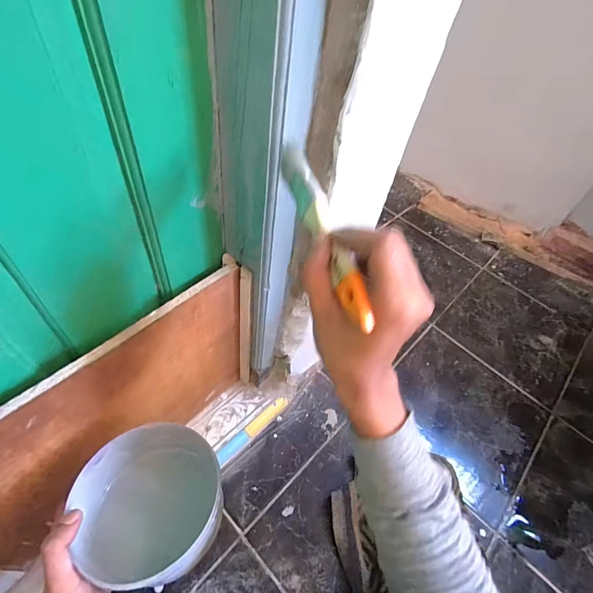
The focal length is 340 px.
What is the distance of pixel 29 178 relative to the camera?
25.2 centimetres

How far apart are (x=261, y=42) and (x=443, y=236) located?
3.182 ft

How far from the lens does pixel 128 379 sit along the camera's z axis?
1.324 feet

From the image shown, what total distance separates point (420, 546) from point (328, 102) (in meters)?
0.366

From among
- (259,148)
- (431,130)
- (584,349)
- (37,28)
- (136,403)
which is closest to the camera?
(37,28)

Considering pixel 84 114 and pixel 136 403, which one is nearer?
pixel 84 114

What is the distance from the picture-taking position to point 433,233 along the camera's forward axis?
3.592 ft

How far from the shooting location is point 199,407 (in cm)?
61.6

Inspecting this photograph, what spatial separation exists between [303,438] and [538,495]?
1.454 feet

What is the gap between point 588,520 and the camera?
2.001 ft

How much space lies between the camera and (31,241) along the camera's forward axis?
27.8 cm

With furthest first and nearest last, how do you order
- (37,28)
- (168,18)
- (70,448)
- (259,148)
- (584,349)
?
(584,349), (70,448), (259,148), (168,18), (37,28)

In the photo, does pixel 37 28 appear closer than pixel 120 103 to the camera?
Yes

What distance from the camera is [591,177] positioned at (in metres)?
1.013

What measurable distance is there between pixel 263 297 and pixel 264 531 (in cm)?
38.2

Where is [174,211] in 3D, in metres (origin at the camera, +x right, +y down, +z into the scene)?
(-0.128, -0.089, 0.360)

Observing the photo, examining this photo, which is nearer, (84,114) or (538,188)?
(84,114)

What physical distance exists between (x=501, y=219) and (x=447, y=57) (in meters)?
0.543

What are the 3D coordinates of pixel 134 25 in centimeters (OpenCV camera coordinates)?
(-11.1, -18.7, 23.7)

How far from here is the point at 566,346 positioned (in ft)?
2.823

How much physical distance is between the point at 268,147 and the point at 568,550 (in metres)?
0.790

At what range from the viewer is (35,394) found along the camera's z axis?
315mm

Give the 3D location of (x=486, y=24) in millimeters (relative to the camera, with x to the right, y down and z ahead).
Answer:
(546, -779, 987)
